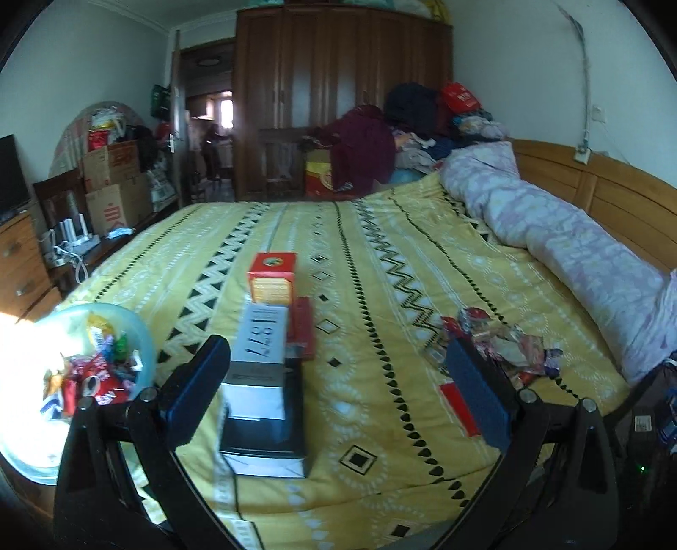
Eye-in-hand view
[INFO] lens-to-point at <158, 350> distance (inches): 15.5
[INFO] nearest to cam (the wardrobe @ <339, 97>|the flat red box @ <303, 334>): flat red box
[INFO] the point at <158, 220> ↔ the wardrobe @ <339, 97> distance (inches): 68.0
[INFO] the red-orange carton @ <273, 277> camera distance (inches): 15.8
